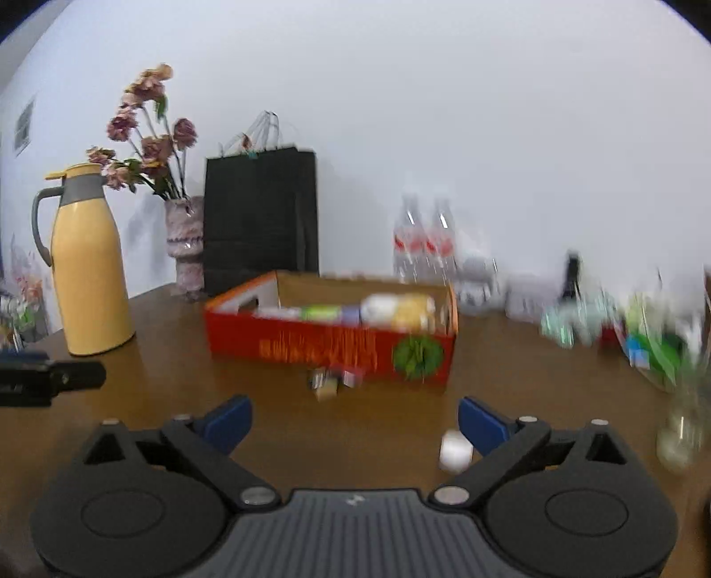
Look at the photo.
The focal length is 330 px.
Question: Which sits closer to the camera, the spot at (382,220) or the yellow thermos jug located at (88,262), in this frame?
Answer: The yellow thermos jug located at (88,262).

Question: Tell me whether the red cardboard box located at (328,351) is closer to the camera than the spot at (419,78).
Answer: Yep.

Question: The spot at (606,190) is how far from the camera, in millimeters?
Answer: About 525 mm.

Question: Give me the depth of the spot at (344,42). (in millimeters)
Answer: About 568 mm.

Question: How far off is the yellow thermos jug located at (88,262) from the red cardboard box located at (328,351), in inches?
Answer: About 15.8 in.

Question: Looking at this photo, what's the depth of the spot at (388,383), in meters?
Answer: About 0.383 m.

